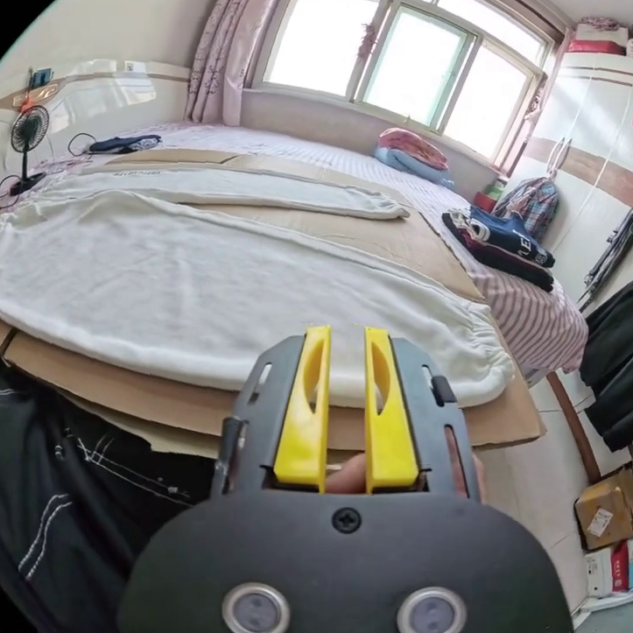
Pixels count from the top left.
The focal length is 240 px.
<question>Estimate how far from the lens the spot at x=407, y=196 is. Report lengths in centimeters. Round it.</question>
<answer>127</answer>
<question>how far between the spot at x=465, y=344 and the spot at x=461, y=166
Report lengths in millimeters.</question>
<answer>3571</answer>
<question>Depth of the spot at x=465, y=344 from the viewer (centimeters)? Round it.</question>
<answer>36</answer>
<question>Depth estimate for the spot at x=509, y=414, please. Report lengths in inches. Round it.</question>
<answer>12</answer>
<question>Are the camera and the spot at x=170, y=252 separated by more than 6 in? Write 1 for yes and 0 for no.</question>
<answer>1</answer>
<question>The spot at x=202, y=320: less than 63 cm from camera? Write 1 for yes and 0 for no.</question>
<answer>1</answer>
